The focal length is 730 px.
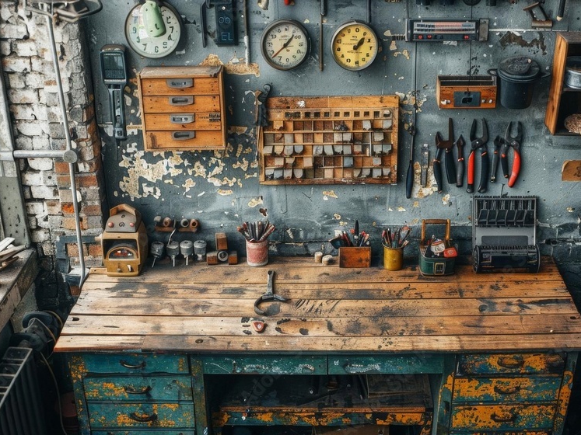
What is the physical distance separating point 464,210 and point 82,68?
2202 mm

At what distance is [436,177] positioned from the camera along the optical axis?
4041mm

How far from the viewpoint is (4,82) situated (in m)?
3.80

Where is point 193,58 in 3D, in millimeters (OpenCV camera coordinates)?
(-504, -826, 3836)

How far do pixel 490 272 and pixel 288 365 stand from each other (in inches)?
50.4

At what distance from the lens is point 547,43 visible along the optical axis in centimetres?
372

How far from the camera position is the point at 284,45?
12.3 feet

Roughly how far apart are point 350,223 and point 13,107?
191 centimetres

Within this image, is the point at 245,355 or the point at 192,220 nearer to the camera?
the point at 245,355

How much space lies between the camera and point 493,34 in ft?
12.2

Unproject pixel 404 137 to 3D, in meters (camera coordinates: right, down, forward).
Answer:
(0.62, -0.44, 3.98)

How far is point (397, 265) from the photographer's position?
4063 mm

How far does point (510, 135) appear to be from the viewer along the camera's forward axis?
394 centimetres

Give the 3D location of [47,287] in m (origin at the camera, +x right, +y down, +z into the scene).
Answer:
(-1.40, 0.40, 4.31)

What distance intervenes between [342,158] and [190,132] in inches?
32.5

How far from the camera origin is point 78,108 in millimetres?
3824

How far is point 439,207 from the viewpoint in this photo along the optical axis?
163 inches

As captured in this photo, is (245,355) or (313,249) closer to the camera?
(245,355)

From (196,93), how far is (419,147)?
1.24 metres

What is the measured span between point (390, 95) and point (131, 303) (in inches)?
68.4
